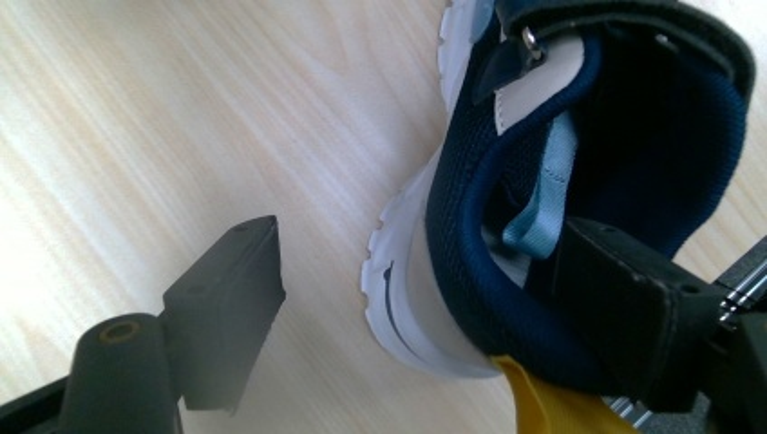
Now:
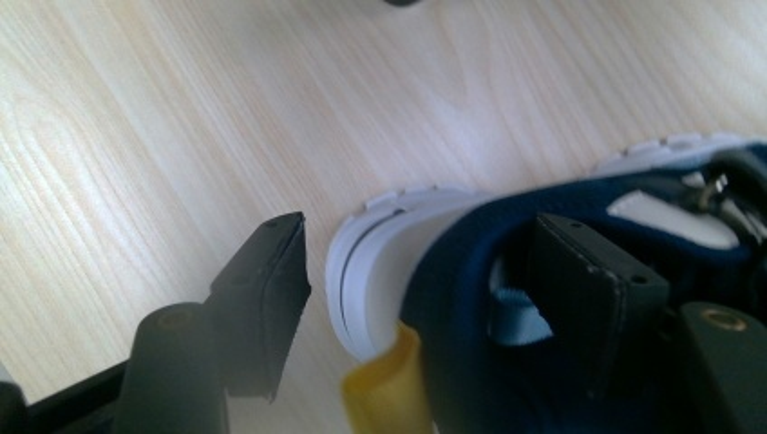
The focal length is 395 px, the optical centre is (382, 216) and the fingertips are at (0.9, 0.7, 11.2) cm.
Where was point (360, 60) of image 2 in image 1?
[235, 29]
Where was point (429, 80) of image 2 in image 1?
[307, 47]
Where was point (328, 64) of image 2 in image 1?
[201, 34]
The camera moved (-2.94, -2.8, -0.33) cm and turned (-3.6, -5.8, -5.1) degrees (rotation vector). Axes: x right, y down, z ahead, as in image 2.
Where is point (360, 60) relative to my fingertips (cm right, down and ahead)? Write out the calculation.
Match in image 1: (235, 29)
Lens distortion: small
With the camera's turn undone = (235, 29) rotated by (3.6, 5.8, 5.1) degrees = (293, -7)
Parallax in x = 293 − 360 = -67 px
Pixels from centre = 293 − 382 = -89 px
Depth = (focal length × move right − pixels from centre × move ahead) / parallax = (395 × (-2.94) − (-89) × (-0.33)) / (-67) = (-1161.3 − 29.37) / (-67) = -1190.67 / (-67) = 17.8 cm
Right of the camera = (x − centre x) × depth / focal length = (360 − 382) × 17.8 / 395 = -1.0 cm
Down from the camera = (y − centre y) × depth / focal length = (60 − 216) × 17.8 / 395 = -7.0 cm
Offset = (right, down, depth) − fingertips = (-1.0, -7.0, 17.8) − (0.9, 0.7, 11.2) = (-1.9, -7.7, 6.6) cm
If I closed now, would that point be between the fingertips? no
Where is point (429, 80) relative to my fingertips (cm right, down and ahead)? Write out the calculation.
Match in image 1: (307, 47)
Lens distortion: small
With the camera's turn undone = (307, 47) rotated by (3.6, 5.8, 5.1) degrees = (363, 15)
Parallax in x = 363 − 429 = -66 px
Pixels from centre = 363 − 382 = -19 px
Depth = (focal length × move right − pixels from centre × move ahead) / parallax = (395 × (-2.94) − (-19) × (-0.33)) / (-66) = (-1161.3 − 6.27) / (-66) = -1167.57 / (-66) = 17.7 cm
Right of the camera = (x − centre x) × depth / focal length = (429 − 382) × 17.7 / 395 = 2.1 cm
Down from the camera = (y − centre y) × depth / focal length = (80 − 216) × 17.7 / 395 = -6.1 cm
Offset = (right, down, depth) − fingertips = (2.1, -6.1, 17.7) − (0.9, 0.7, 11.2) = (1.2, -6.8, 6.5) cm
If I closed now, would that point be between the fingertips? no
